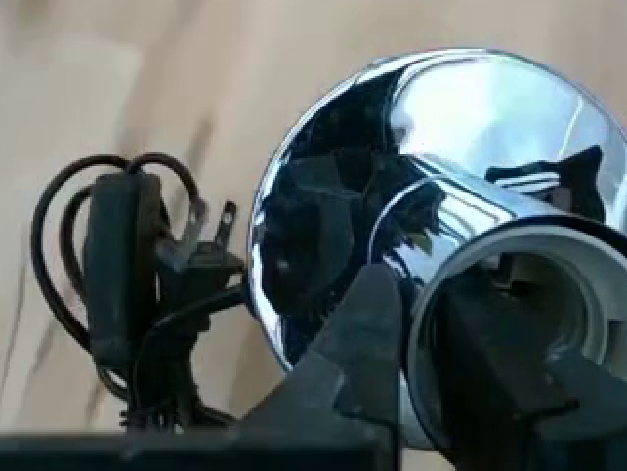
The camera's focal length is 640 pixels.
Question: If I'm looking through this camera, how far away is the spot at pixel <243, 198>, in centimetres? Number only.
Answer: 28.1

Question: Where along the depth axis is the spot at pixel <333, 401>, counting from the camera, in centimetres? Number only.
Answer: 6.3

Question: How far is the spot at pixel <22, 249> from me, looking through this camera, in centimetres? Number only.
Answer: 30.4

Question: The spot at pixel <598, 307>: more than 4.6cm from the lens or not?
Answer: Yes.

